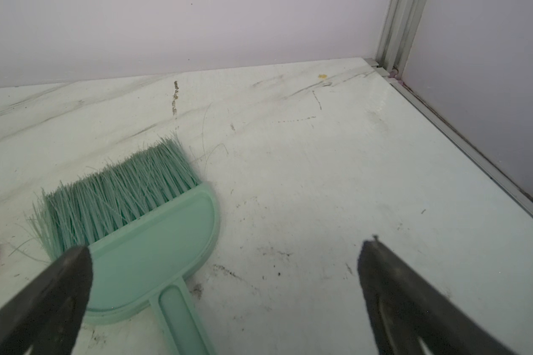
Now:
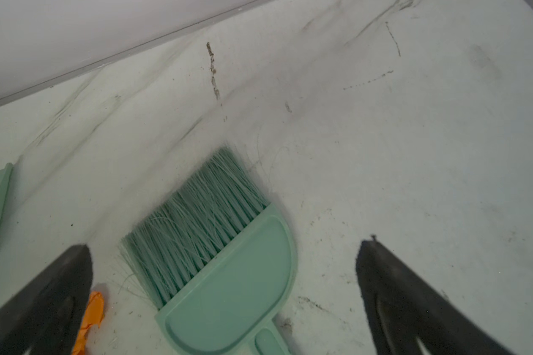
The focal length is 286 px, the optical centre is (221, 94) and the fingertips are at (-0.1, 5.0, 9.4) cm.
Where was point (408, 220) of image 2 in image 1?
[321, 210]
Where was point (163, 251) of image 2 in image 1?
[84, 211]
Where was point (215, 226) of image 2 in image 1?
[145, 194]
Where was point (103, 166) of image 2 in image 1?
[43, 147]
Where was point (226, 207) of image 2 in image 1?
[161, 181]
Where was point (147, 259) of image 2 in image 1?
[63, 217]
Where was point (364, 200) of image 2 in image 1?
[286, 193]
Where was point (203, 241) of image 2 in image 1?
[130, 205]
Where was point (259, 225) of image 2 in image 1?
[189, 197]
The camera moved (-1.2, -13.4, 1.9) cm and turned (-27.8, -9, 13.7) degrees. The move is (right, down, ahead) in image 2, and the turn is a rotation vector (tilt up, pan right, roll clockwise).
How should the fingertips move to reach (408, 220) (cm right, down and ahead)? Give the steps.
In image 1: (321, 210)
Lens distortion: small
With the camera's turn undone = (321, 210) rotated by (27.8, 9, -13.7) degrees = (377, 37)
Parallax in y = 37 − 220 = -183 px
Pixels from centre = 37 − 94 = -57 px
Depth = (focal length × move down − pixels from centre × move ahead) / parallax = (286 × (-13.4) − (-57) × 1.9) / (-183) = (-3832.4 − (-108.3)) / (-183) = -3724.1 / (-183) = 20.4 cm
Right of the camera ≈ 13.5 cm
Down from the camera ≈ 8.5 cm
From the fingertips = (right, down, depth) − fingertips = (13.5, 8.5, 20.4) − (-0.1, 5.0, 9.4) = (13.6, 3.5, 11.0) cm
Between the fingers? no
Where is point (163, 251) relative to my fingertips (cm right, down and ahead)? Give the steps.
In image 1: (84, 211)
Lens distortion: small
With the camera's turn undone = (84, 211) rotated by (27.8, 9, -13.7) degrees = (157, 85)
Parallax in y = 85 − 251 = -166 px
Pixels from centre = 85 − 94 = -9 px
Depth = (focal length × move down − pixels from centre × move ahead) / parallax = (286 × (-13.4) − (-9) × 1.9) / (-166) = (-3832.4 − (-17.1)) / (-166) = -3815.3 / (-166) = 23.0 cm
Right of the camera ≈ -4.6 cm
Down from the camera ≈ 11.8 cm
From the fingertips = (right, down, depth) − fingertips = (-4.6, 11.8, 23.0) − (-0.1, 5.0, 9.4) = (-4.5, 6.8, 13.6) cm
Between the fingers? no
